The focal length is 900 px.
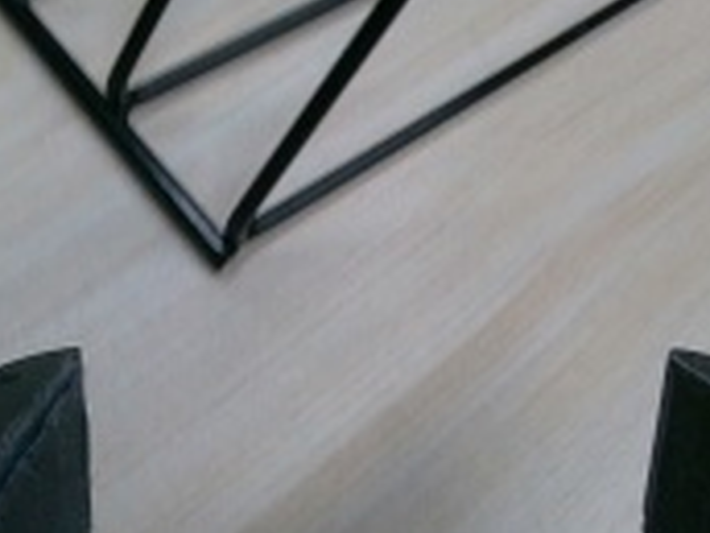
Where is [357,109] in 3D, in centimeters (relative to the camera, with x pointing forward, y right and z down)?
(17.9, 0.0, -3.0)

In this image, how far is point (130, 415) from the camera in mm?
137

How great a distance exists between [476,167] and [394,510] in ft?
0.234

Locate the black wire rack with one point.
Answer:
(390, 47)

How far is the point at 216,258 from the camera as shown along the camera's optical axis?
152mm

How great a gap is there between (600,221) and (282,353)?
0.236 feet

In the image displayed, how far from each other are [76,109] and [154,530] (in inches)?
3.01

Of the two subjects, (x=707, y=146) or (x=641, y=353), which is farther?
(x=707, y=146)

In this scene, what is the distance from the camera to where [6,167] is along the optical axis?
0.151 metres

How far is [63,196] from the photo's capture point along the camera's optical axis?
15.1 centimetres

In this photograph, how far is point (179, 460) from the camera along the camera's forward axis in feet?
0.444

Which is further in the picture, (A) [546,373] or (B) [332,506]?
(A) [546,373]

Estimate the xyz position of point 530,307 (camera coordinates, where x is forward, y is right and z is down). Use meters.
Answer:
(0.167, 0.032, 0.008)

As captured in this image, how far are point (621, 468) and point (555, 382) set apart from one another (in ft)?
0.061

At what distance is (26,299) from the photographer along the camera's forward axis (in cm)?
14.1

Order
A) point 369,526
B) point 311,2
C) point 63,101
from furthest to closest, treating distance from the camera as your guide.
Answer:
1. point 311,2
2. point 63,101
3. point 369,526

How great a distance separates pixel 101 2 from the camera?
17.3cm

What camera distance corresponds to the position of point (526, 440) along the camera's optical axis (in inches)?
6.04
